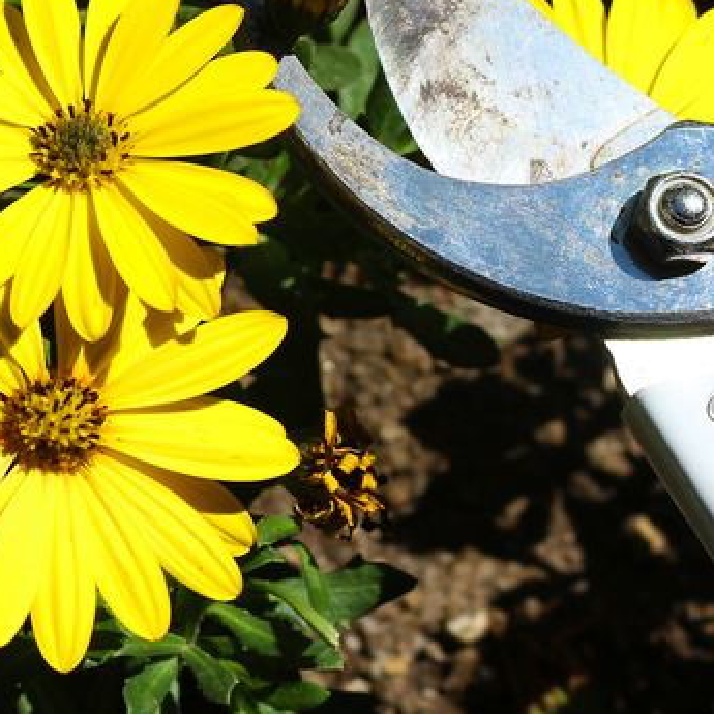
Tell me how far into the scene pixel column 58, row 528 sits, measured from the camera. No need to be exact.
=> 266 mm
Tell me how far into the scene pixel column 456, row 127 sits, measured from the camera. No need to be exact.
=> 289 mm
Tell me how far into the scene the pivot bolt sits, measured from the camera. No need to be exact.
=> 274 mm
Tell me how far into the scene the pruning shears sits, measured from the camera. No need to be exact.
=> 276 mm
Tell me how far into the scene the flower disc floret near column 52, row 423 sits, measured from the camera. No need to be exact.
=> 267 mm
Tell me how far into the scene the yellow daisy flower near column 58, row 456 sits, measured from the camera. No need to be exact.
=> 268 mm
